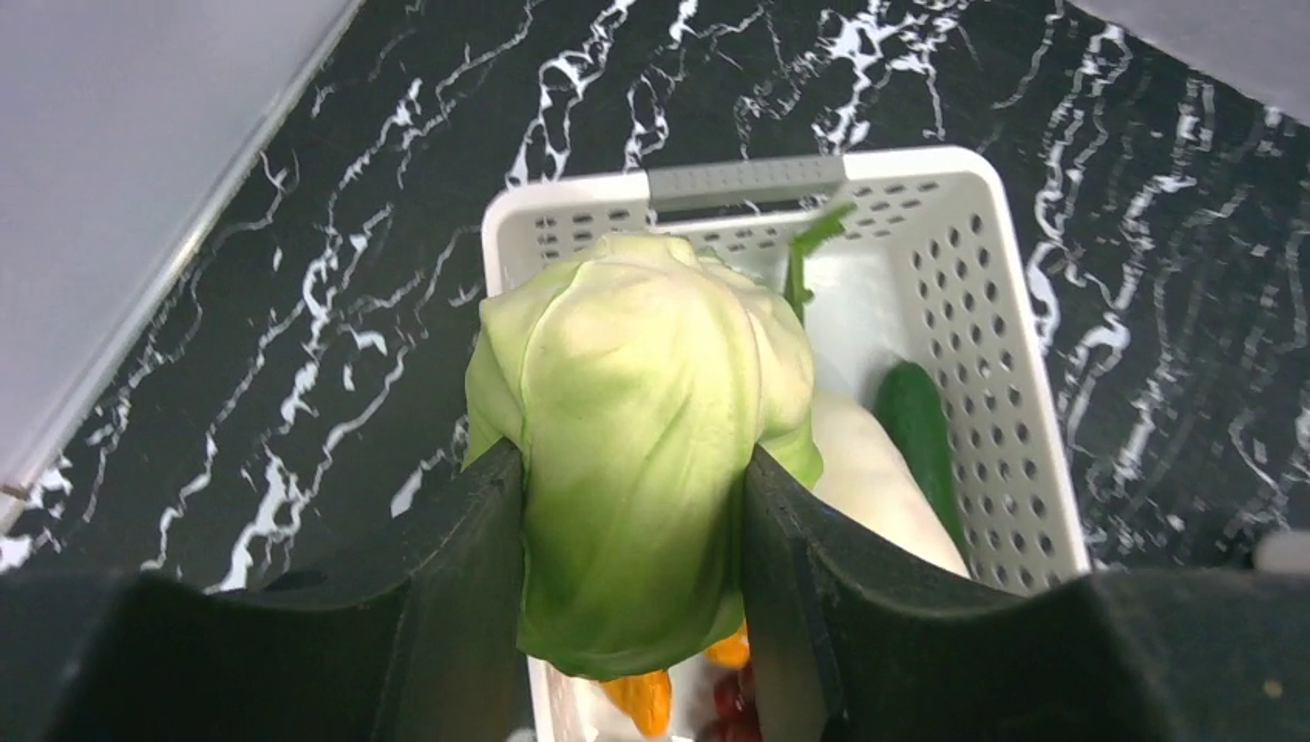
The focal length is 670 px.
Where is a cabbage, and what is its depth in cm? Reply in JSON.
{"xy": [643, 362], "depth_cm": 11.7}
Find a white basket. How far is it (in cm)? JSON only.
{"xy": [916, 282], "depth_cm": 32.4}
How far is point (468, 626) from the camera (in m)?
0.090
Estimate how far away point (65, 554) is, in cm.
29.4
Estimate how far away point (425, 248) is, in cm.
33.0
